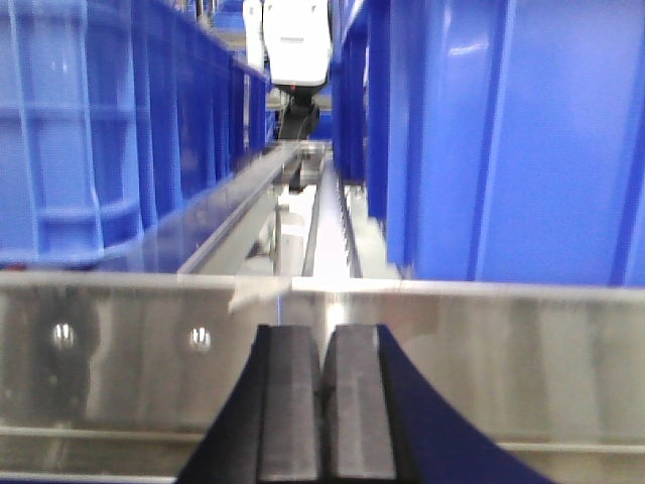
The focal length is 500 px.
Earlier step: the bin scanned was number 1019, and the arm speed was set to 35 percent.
Prompt: how much further is the point at (x=40, y=115) than the spot at (x=454, y=353) from the cam
Give it in metres.
Response: 0.045 m

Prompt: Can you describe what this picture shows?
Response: A dark gripper points at a shiny metal surface with blue plastic bins on both sides and a white and black machine in the background.

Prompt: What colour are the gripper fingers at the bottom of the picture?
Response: Dark grey or black

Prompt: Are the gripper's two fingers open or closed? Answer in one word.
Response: Closed

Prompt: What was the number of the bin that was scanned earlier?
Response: The bin scanned earlier was number 1019.

Prompt: What's the camera's distance to the point at (x=491, y=207) (metres)?
Response: 0.218 m

